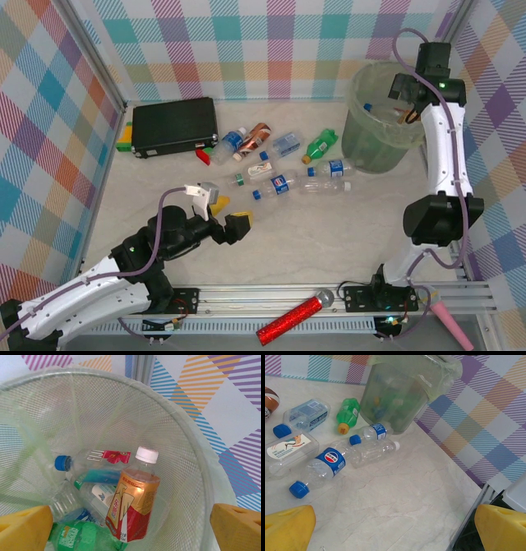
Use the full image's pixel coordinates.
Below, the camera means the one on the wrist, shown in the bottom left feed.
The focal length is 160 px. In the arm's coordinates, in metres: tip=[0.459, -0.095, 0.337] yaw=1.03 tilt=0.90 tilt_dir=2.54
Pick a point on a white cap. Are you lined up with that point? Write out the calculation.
White cap: at (147, 455)
Where the gripper would land if lowered straight down: (123, 522)
Error right in the picture ~ 0.030 m
Error up in the picture ~ 0.081 m
Picture right, in the arm's axes = (cos(yaw), sin(yaw)) = (cos(1.03), sin(1.03)) = (0.515, 0.857)
Picture up, in the arm's axes = (-sin(yaw), cos(yaw)) = (-0.857, 0.515)
Move = error right * picture right + error up * picture up = 0.030 * (0.515, 0.857) + 0.081 * (-0.857, 0.515) = (-0.054, 0.067) m
Target = tip + move = (0.459, -0.095) + (-0.054, 0.067) = (0.405, -0.028) m
Length of the move = sqrt((-0.054)**2 + 0.067**2) = 0.086 m
Lined up (within 0.02 m)? 0.086 >= 0.02, so no
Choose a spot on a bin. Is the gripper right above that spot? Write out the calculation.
Bin: at (185, 432)
Where the gripper would land if lowered straight down: (123, 522)
Error right in the picture ~ 0.057 m
Error up in the picture ~ 0.078 m
Picture right, in the arm's axes = (cos(yaw), sin(yaw)) = (cos(1.03), sin(1.03)) = (0.515, 0.857)
Picture up, in the arm's axes = (-sin(yaw), cos(yaw)) = (-0.857, 0.515)
Move = error right * picture right + error up * picture up = 0.057 * (0.515, 0.857) + 0.078 * (-0.857, 0.515) = (-0.037, 0.089) m
Target = tip + move = (0.459, -0.095) + (-0.037, 0.089) = (0.422, -0.006) m
Length of the move = sqrt((-0.037)**2 + 0.089**2) = 0.096 m
Lined up (within 0.02 m)? 0.096 >= 0.02, so no
